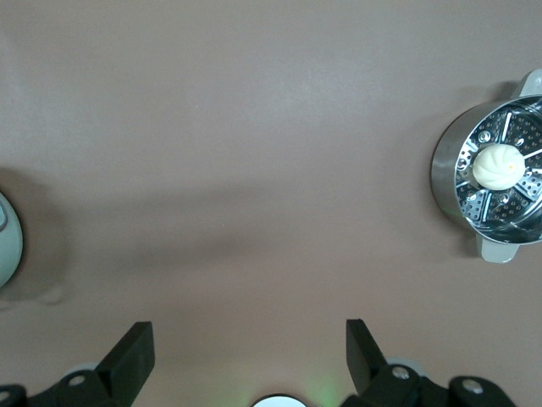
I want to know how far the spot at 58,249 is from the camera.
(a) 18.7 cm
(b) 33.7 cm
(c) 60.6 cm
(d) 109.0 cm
(c)
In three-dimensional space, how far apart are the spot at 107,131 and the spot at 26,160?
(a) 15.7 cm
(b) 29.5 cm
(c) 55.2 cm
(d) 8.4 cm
(a)
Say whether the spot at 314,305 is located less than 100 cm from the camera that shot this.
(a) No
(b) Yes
(b)
